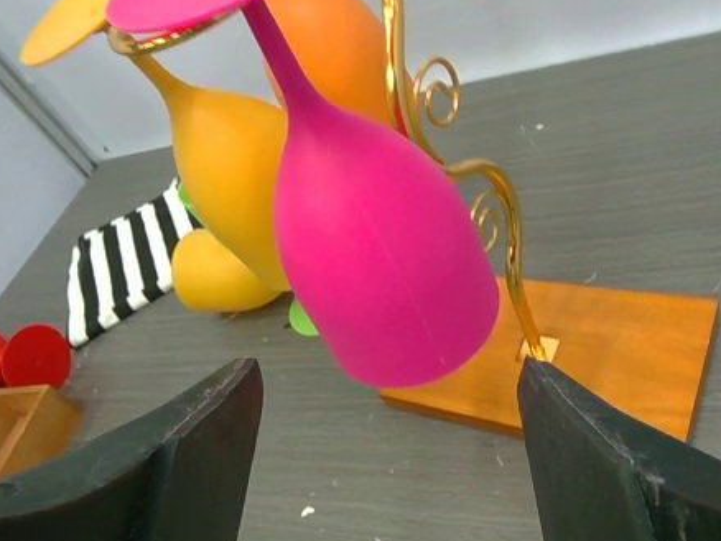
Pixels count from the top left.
the point at (669, 18) camera depth (m): 0.647
front-most of the point at (455, 337), the point at (46, 252): point at (455, 337)
distance to the point at (441, 423) minus distance to the point at (410, 204) (m): 0.232
the point at (219, 436) observed depth (m): 0.118
